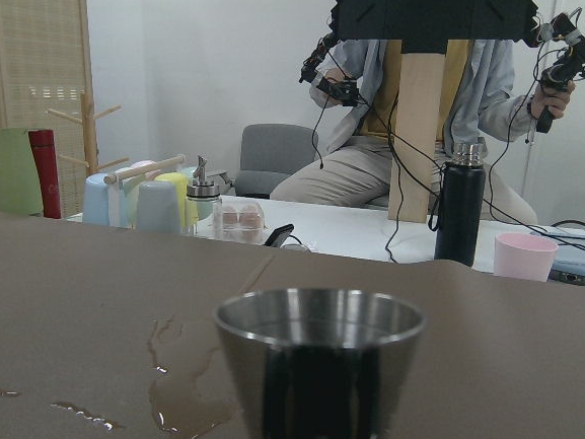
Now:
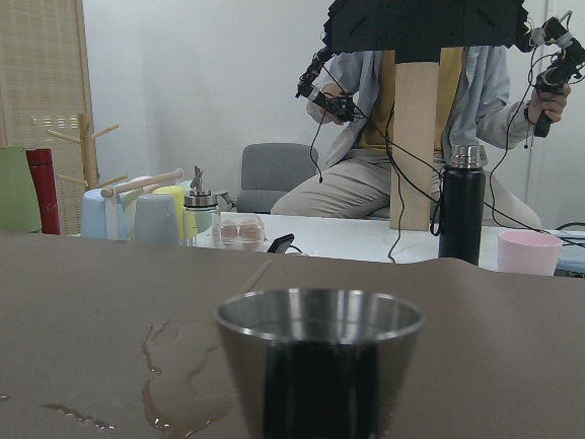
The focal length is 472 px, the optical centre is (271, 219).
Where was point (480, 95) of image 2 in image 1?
[484, 87]
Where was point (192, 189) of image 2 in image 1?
[195, 178]
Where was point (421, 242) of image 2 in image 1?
[418, 234]
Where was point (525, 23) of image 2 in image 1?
[534, 18]
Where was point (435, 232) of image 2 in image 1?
[433, 227]
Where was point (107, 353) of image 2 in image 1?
[114, 349]
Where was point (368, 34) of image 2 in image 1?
[375, 23]
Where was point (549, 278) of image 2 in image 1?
[543, 284]
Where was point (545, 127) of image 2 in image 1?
[547, 122]
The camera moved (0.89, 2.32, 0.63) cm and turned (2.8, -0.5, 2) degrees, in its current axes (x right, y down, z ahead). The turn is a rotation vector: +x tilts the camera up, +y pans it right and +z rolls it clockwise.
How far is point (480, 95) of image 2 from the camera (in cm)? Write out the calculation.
In image 1: (484, 87)
Lens distortion: small
Without the rotation = (484, 87) rotated by (-2.8, 0.5, -2) degrees = (482, 104)
Disparity in y = 104 - 95 = 9 px, too small to triangulate
Depth: about 147.9 cm
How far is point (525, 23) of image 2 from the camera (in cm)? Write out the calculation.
In image 1: (534, 18)
Lens distortion: small
Without the rotation = (534, 18) rotated by (-2.8, 0.5, -2) degrees = (527, 35)
Disparity in y = 35 - 23 = 12 px
Pixels from centre = 35 - 219 = -184 px
Depth = (focal length * move down - pixels from centre * move ahead) / disparity = (472 * 2.32 - (-184) * 0.63) / 12 = (1095.04 - (-115.92)) / 12 = 1210.96 / 12 = 100.9 cm
